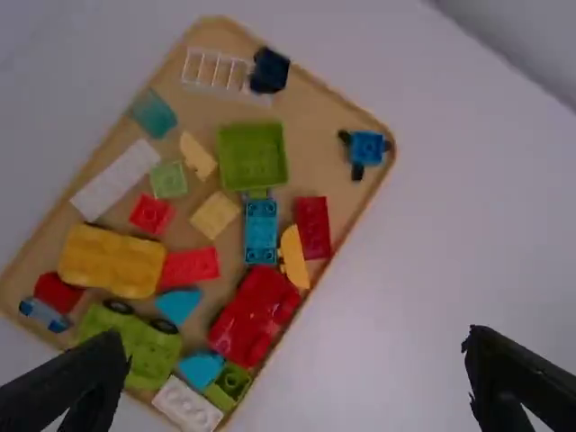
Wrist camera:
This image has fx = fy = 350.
> Which side of the frame, right or left, would you cut away to lose the yellow-orange vehicle block @ x=110, y=261 while keeping the pale yellow block @ x=215, y=214?
left
> If this photo were turned upside down, would the pale yellow block @ x=215, y=214 show up to the right or left of the yellow-orange vehicle block @ x=110, y=261?
left
